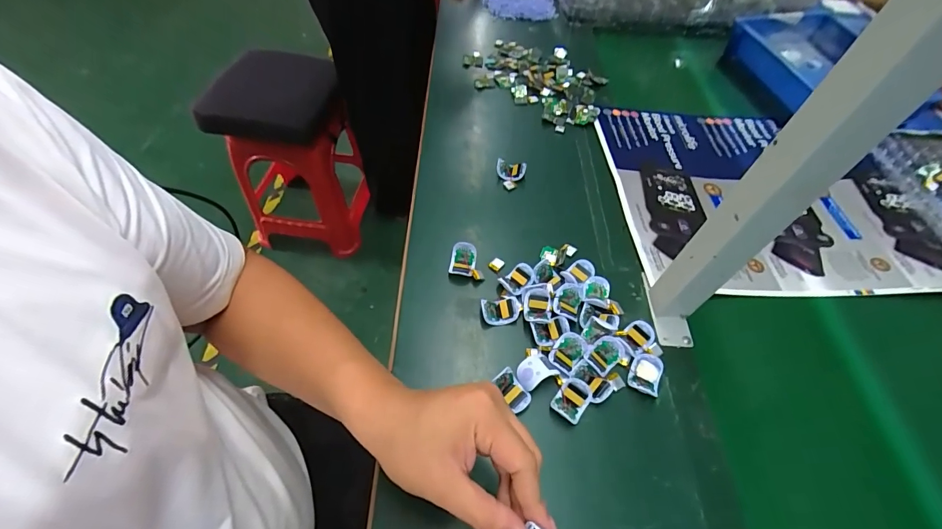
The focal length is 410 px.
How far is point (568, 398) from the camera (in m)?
0.411
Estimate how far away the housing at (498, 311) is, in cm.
47.4
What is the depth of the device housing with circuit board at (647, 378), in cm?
43.5
